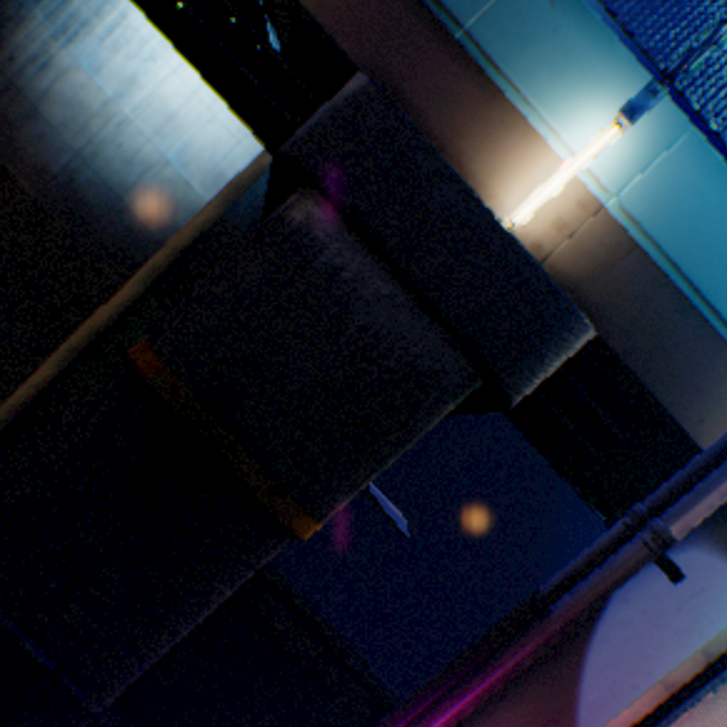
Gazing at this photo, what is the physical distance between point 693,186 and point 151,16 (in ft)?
30.0

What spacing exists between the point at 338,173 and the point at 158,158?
1092 centimetres

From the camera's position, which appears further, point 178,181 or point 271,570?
point 271,570

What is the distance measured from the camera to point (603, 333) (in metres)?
10.5

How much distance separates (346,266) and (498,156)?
247 centimetres

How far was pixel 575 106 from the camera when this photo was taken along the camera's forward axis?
10.2m

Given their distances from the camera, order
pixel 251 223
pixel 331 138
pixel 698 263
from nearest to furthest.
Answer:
pixel 331 138
pixel 698 263
pixel 251 223

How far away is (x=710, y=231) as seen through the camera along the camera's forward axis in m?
10.3

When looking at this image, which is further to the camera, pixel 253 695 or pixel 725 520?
pixel 253 695

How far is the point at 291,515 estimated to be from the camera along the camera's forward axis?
10027mm

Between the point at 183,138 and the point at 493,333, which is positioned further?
the point at 183,138

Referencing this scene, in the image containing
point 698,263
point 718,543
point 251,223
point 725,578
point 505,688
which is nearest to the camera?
point 725,578

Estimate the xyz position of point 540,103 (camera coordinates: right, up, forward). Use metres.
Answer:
(2.20, 3.24, 10.16)

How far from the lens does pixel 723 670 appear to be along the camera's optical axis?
196 inches

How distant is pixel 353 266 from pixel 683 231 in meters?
4.22

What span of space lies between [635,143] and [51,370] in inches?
629

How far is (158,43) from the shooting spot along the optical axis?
18.8 meters

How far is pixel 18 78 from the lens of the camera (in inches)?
746

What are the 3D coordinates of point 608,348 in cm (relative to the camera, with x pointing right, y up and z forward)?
(318, 19, 1054)

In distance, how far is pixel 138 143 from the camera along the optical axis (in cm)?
1904

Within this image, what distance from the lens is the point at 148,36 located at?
18.8 m

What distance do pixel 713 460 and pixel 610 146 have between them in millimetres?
5303

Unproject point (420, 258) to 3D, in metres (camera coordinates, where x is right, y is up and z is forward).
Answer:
(0.67, 1.24, 9.59)
